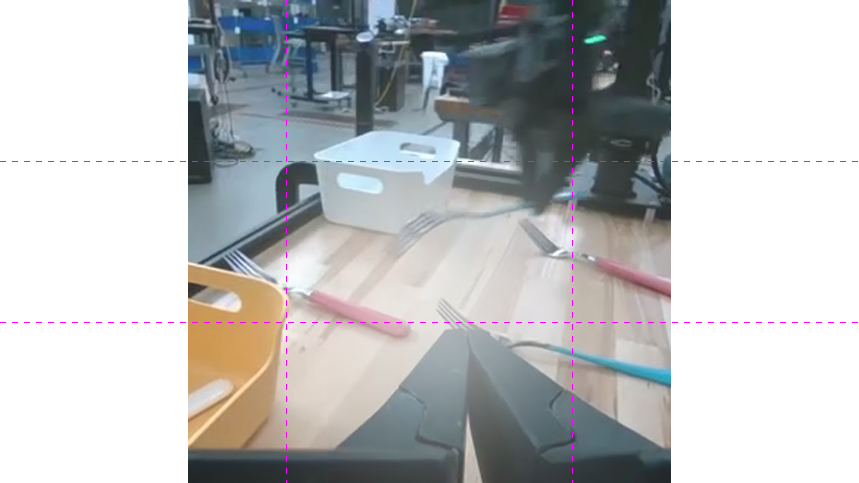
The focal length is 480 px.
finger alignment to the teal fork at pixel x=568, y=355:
Right: 100 mm / down: 133 mm.
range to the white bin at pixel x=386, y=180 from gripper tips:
446 mm.
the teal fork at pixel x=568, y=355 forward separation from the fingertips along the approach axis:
229 mm.
